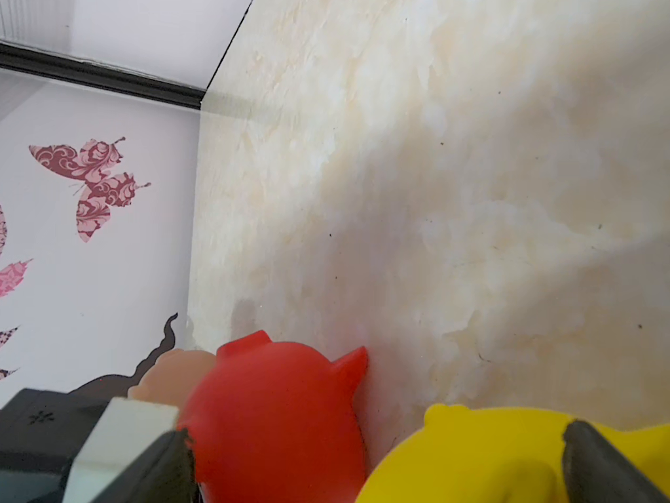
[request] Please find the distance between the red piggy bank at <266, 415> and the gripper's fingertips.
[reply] 14.7cm.
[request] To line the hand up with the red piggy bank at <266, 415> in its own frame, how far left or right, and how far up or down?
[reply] Left: 5.6cm and down: 10.1cm.
